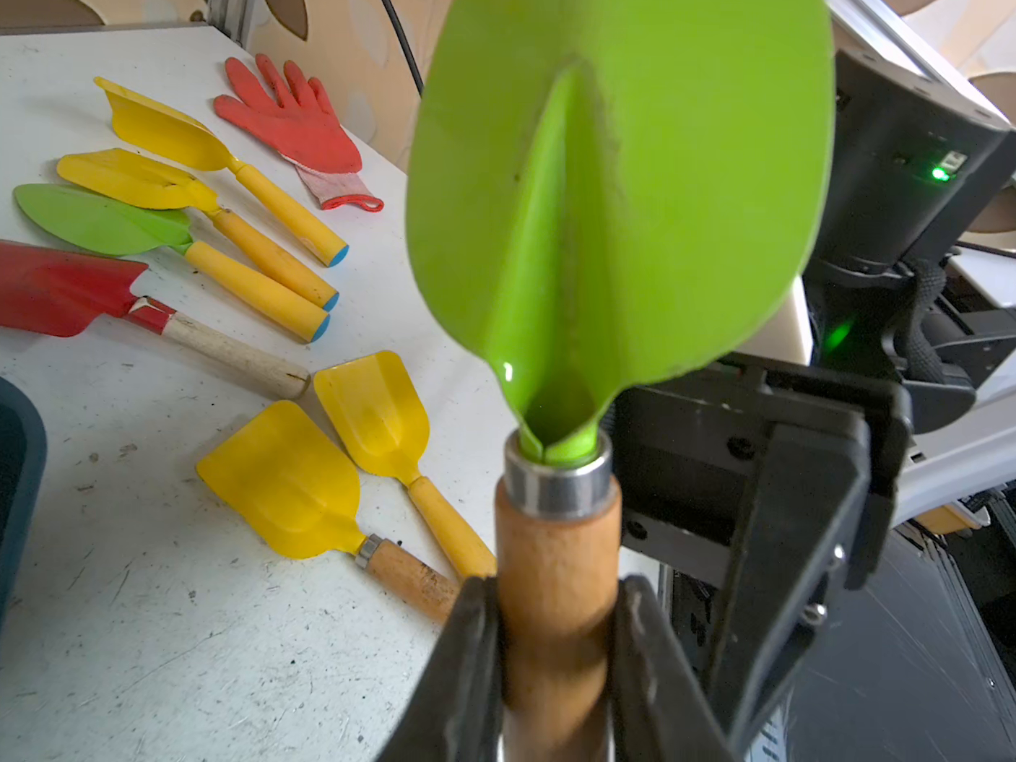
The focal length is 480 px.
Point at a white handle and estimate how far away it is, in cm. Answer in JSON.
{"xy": [281, 375], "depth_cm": 33.5}
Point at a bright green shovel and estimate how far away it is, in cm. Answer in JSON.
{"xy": [93, 222], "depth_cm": 33.1}
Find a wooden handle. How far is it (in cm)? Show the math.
Position in the image: (555, 583)
Opposite edges: (502, 622), (610, 621)
Span in the image = √((610 − 502)² + (622 − 621)²) = 108 px
Actual span ≈ 1.8 cm
Depth = focal length × actual span ÷ span in the image = 480 × 1.8 ÷ 108 = 8.0 cm
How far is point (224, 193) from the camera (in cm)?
43.2
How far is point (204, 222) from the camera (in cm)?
40.1
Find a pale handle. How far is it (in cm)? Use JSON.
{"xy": [257, 290], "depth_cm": 36.6}
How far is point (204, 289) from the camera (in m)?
0.364
